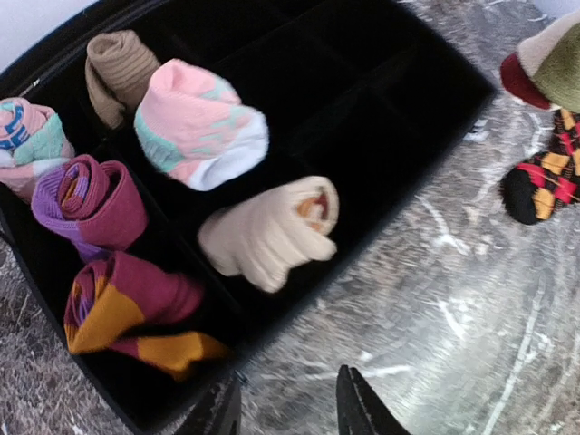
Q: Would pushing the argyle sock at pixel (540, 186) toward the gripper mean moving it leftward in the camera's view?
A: yes
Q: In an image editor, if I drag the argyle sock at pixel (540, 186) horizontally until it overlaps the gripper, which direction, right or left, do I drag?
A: left
